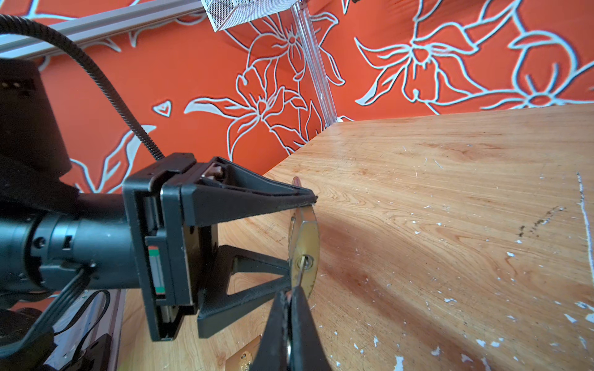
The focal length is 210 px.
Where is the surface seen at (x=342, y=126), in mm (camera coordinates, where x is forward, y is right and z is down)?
(693, 173, -163)

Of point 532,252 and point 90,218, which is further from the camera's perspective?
point 532,252

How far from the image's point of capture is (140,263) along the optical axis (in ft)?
0.362

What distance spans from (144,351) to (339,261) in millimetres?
279

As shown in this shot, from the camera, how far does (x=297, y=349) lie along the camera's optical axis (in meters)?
0.062

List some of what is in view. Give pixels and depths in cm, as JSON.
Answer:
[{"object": "keyhole", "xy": [304, 259], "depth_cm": 12.7}]

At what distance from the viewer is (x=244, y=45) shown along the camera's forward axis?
58.5 centimetres

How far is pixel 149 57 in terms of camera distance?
0.470m

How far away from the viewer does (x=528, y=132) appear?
322 millimetres

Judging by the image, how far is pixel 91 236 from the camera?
11.2 centimetres

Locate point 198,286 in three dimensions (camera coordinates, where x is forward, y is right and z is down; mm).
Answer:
(135, -59, 65)

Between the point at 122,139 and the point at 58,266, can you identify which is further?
the point at 122,139

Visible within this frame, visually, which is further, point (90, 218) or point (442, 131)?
point (442, 131)

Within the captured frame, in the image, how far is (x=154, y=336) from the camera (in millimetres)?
126

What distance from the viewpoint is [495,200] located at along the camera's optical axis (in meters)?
0.250

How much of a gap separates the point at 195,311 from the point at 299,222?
0.087m

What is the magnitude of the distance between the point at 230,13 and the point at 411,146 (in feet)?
1.672

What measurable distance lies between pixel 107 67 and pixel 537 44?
31.62 inches
